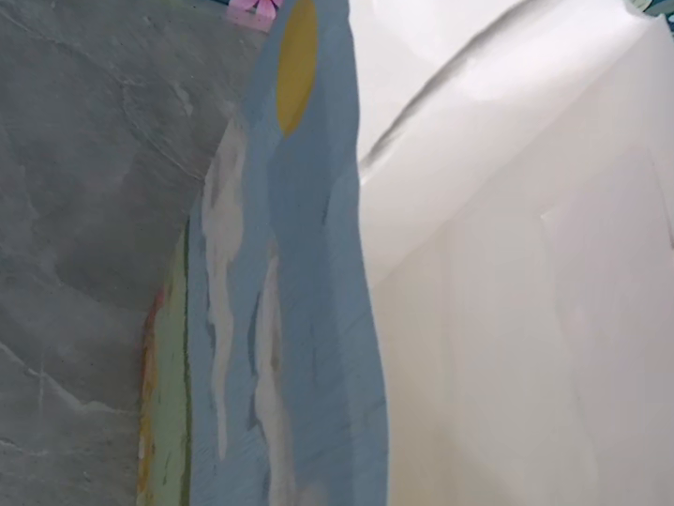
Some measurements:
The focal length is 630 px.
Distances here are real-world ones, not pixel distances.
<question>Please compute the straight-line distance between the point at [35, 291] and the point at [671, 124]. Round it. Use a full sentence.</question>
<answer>The 3D distance between the point at [35, 291] and the point at [671, 124] comes to 31cm.</answer>
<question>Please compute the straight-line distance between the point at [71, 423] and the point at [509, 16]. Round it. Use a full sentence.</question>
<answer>The 3D distance between the point at [71, 423] and the point at [509, 16] comes to 27cm.</answer>
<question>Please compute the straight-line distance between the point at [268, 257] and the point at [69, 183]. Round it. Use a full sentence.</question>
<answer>The 3D distance between the point at [268, 257] and the point at [69, 183] comes to 26cm.</answer>
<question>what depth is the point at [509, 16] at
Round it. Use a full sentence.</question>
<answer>The camera is separated from the point at [509, 16] by 18cm.</answer>
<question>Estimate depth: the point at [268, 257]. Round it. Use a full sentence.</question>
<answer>From where the picture was taken, the point at [268, 257] is about 16cm away.</answer>
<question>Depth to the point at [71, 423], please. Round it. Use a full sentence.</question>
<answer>From the lens, the point at [71, 423] is about 32cm away.</answer>
